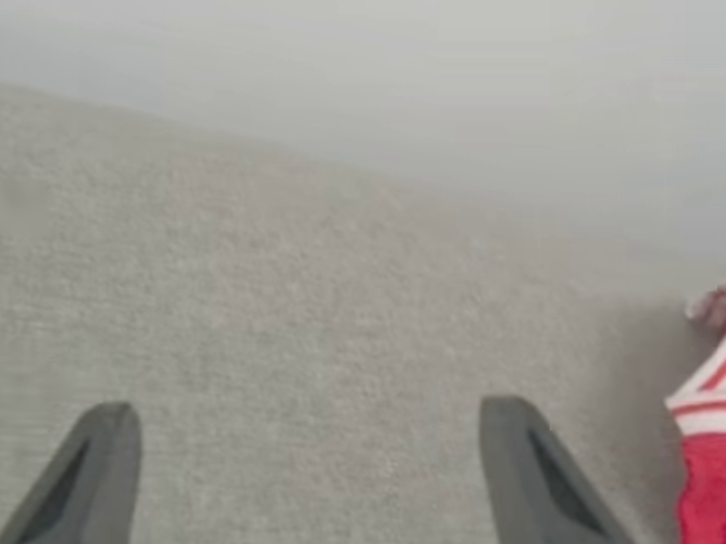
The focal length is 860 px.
The camera sees the spot at pixel x=723, y=176 at a depth of 72.2 centimeters.
For the spot at pixel x=259, y=124 versus the spot at pixel x=180, y=407, closer to the camera is the spot at pixel x=180, y=407.
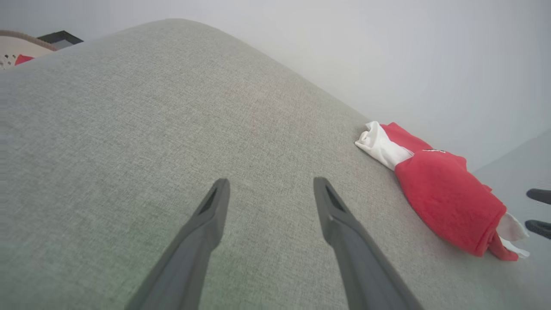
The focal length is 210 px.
The camera sees the garment @ x=443, y=194 at a depth of 24.4 centimeters.
For the spot at pixel x=249, y=67 versus the spot at pixel x=358, y=91, closer to the camera is the spot at pixel x=249, y=67.
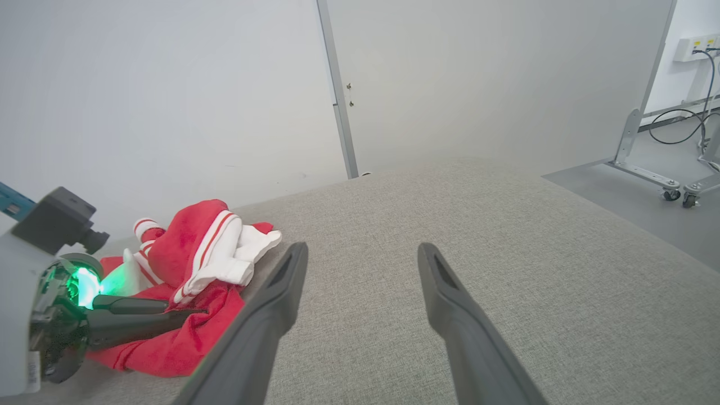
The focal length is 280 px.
The camera sees the spot at pixel x=75, y=225 at a depth of 17.6 centimeters.
For the spot at pixel x=584, y=314 versus the garment @ x=191, y=242, closer to the camera is the spot at pixel x=584, y=314.
